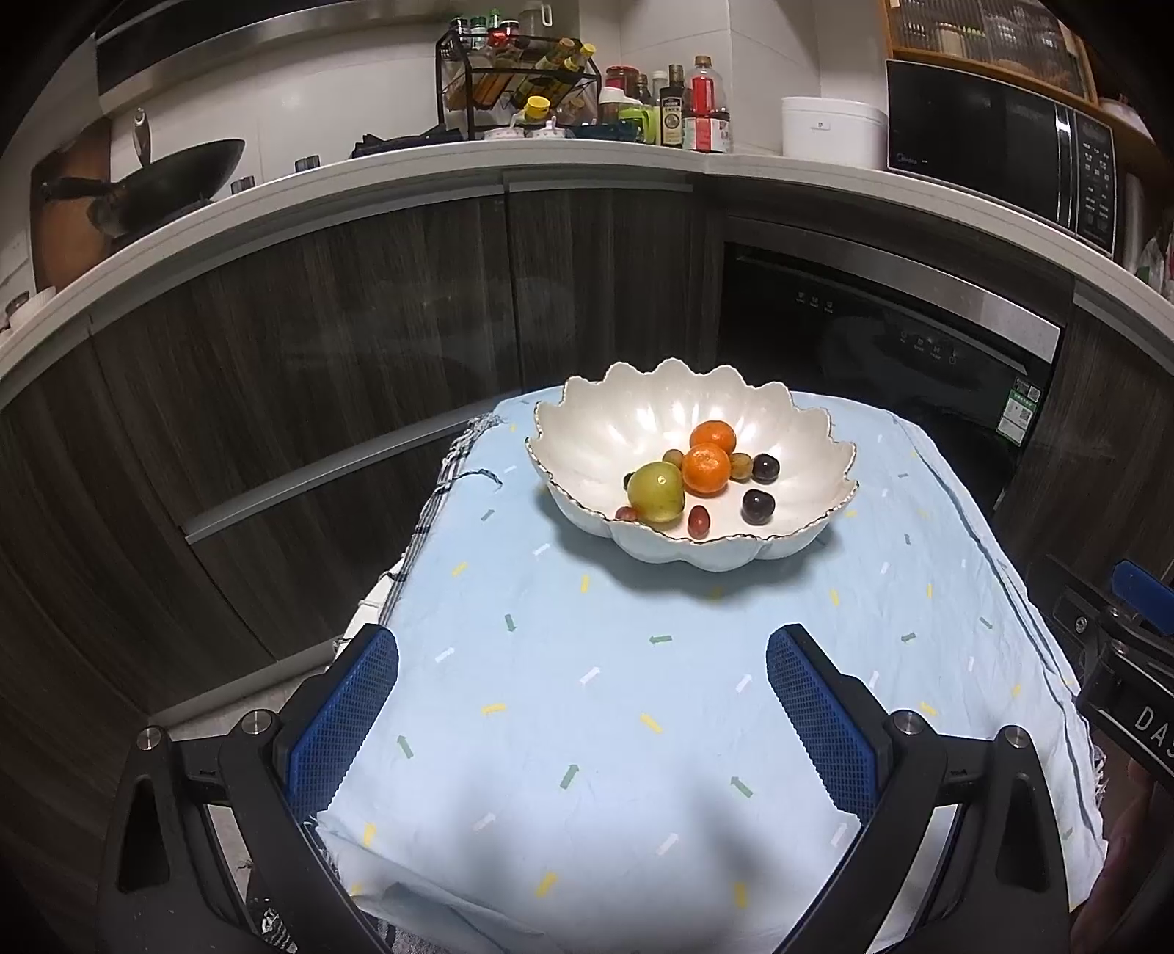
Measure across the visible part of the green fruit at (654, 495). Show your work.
Physical size ≈ 4.4 cm
Edge pixels: (629, 500), (684, 491)
Size in pixels = sqrt((684 - 629)^2 + (500 - 491)^2) = 56 px
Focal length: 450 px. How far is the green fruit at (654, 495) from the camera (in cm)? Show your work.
Depth = focal length * physical size / size in pixels = 450 * 4.4 / 56 = 35.4 cm
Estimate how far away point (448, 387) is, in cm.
61.8
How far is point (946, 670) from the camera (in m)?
0.23
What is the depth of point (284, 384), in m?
0.47
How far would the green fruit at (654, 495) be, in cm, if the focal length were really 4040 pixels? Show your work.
Depth = focal length * physical size / size in pixels = 4040 * 4.4 / 56 = 317.4 cm
